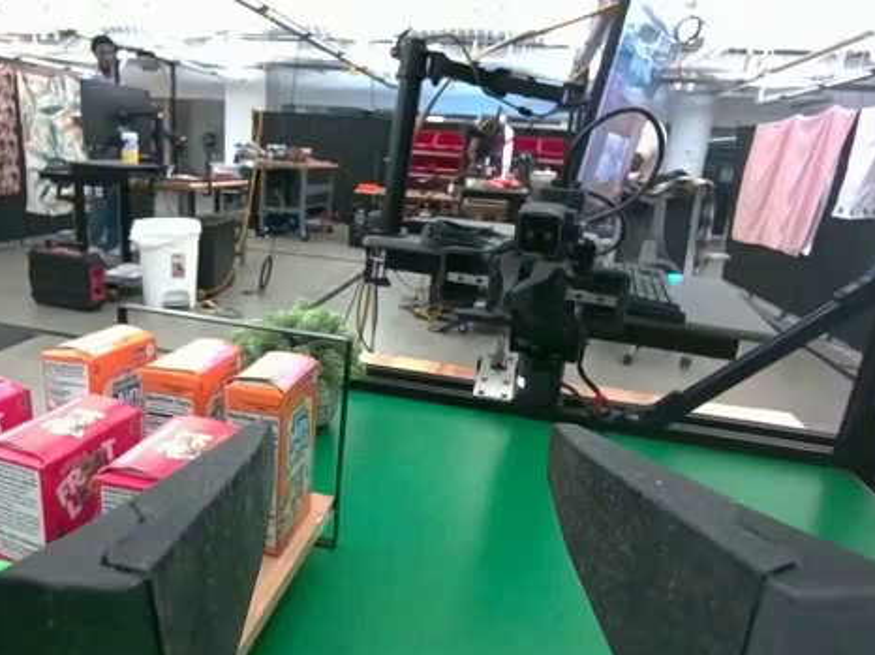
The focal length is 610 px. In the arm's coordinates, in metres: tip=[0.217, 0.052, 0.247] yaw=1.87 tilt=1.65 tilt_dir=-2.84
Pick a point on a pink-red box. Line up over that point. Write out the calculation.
Pink-red box: at (188, 434)
Going straight down, the gripper lands: below the image
Error right in the image ≈ -0.090 m
Error up in the image ≈ 0.180 m
Image right, in the arm's axes = (cos(yaw), sin(yaw)) = (cos(1.87), sin(1.87)) = (-0.295, 0.956)
Image up, in the arm's axes = (-sin(yaw), cos(yaw)) = (-0.956, -0.295)
Move = error right × image right + error up × image up = -0.090 × (-0.295, 0.956) + 0.180 × (-0.956, -0.295) = (-0.146, -0.139) m
Target = tip + move = (0.217, 0.052) + (-0.146, -0.139) = (0.071, -0.087) m
Distance to move = √((-0.146)² + (-0.139)²) = 0.202 m
Lined up to begin with (within 0.02 m)? 0.202 ≥ 0.02, so no
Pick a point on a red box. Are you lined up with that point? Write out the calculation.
Red box: at (42, 460)
Going straight down, the gripper lands: below the image
Error right in the image ≈ -0.152 m
Error up in the image ≈ 0.158 m
Image right, in the arm's axes = (cos(yaw), sin(yaw)) = (cos(1.87), sin(1.87)) = (-0.295, 0.956)
Image up, in the arm's axes = (-sin(yaw), cos(yaw)) = (-0.956, -0.295)
Move = error right × image right + error up × image up = -0.152 × (-0.295, 0.956) + 0.158 × (-0.956, -0.295) = (-0.106, -0.192) m
Target = tip + move = (0.217, 0.052) + (-0.106, -0.192) = (0.111, -0.140) m
Distance to move = √((-0.106)² + (-0.192)²) = 0.219 m
Lined up (within 0.02 m)? 0.219 ≥ 0.02, so no
